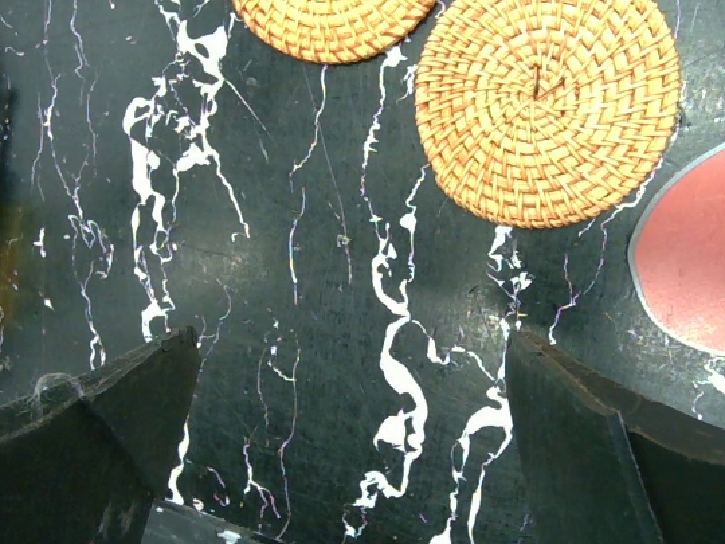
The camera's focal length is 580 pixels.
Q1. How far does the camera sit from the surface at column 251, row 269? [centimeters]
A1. About 28.2cm from the camera.

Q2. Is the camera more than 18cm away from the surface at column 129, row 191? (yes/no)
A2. yes

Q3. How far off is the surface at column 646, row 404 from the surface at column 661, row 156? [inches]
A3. Just about 5.7in.

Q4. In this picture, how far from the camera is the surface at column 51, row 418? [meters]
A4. Maybe 0.088m.

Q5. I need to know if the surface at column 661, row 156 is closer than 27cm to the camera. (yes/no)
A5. yes

